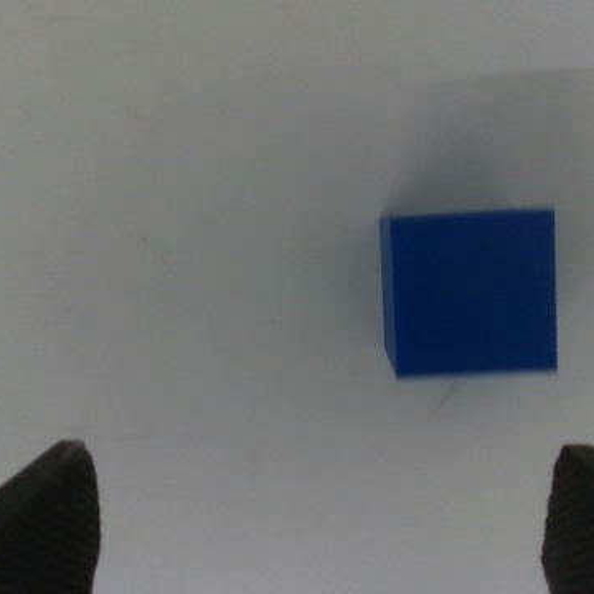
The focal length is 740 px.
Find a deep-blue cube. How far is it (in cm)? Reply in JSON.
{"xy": [471, 289], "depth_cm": 23.0}
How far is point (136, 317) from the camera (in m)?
0.289
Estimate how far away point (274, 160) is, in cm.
28.0
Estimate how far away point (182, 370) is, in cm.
29.0
